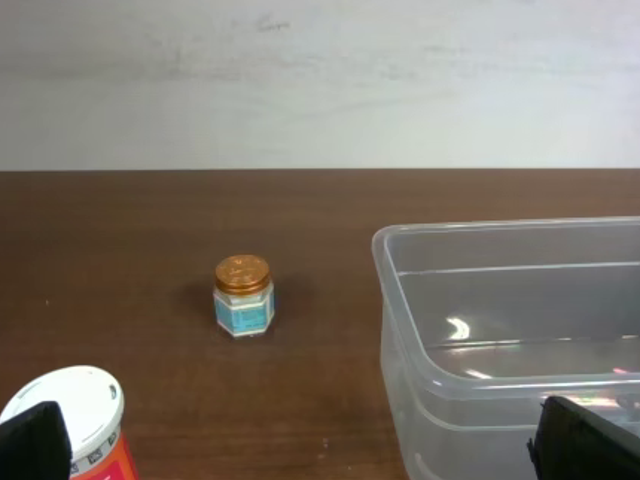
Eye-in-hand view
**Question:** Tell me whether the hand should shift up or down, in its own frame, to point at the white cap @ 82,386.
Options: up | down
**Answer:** down

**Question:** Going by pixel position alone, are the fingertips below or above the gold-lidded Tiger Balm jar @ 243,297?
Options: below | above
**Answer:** below

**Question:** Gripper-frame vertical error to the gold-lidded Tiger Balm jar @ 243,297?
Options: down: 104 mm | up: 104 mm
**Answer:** down: 104 mm

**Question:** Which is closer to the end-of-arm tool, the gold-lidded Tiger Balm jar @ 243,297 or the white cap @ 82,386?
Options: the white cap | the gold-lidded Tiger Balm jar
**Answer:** the white cap

